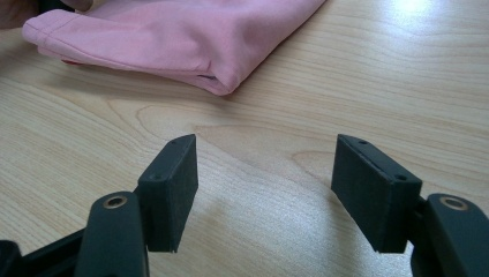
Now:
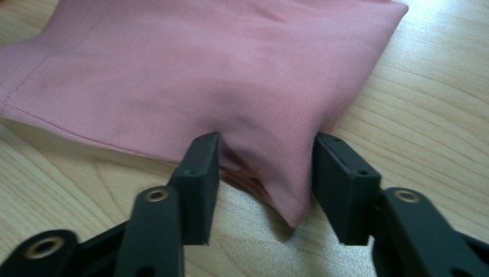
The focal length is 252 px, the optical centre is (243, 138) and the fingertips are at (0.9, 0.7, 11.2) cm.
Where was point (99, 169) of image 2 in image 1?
[110, 103]
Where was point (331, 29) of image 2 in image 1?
out of view
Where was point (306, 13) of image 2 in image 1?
out of view
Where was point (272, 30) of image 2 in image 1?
out of view
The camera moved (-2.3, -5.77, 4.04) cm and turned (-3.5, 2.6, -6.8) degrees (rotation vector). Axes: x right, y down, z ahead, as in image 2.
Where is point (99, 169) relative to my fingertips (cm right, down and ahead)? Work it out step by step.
Same point in image 1: (110, 103)
Lens distortion: small
Without the rotation = (110, 103) rotated by (3.5, -2.6, 6.8) degrees = (100, 69)
Disparity in y = 69 - 169 = -100 px
Pixels from centre = 69 - 138 = -69 px
Depth = (focal length × move down - pixels from centre × move ahead) / disparity = (252 × (-5.77) - (-69) × 4.04) / (-100) = (-1454.04 - (-278.76)) / (-100) = -1175.28 / (-100) = 11.8 cm
Right of the camera = (x - centre x) × depth / focal length = (99 - 243) × 11.8 / 252 = -6.7 cm
Down from the camera = (y - centre y) × depth / focal length = (169 - 138) × 11.8 / 252 = 1.5 cm
From the fingertips = (right, down, depth) - fingertips = (-6.7, 1.5, 11.8) - (0.9, 0.7, 11.2) = (-7.6, 0.8, 0.6) cm
Between the fingers? no
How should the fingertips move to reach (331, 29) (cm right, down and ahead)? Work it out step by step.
Same point in image 1: out of view, so can't triangulate
Depth ≈ 12.6 cm
Right of the camera = (x - centre x) × depth / focal length = (331 - 243) × 12.6 / 252 = 4.4 cm
Down from the camera = (y - centre y) × depth / focal length = (29 - 138) × 12.6 / 252 = -5.4 cm
From the fingertips = (right, down, depth) - fingertips = (4.4, -5.4, 12.6) - (0.9, 0.7, 11.2) = (3.5, -6.1, 1.4) cm
Between the fingers? no
